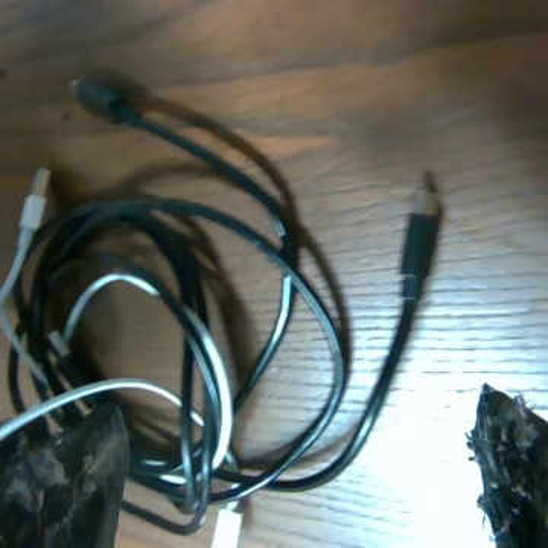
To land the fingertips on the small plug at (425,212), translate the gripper 4 centimeters right, 3 centimeters up and 7 centimeters forward.
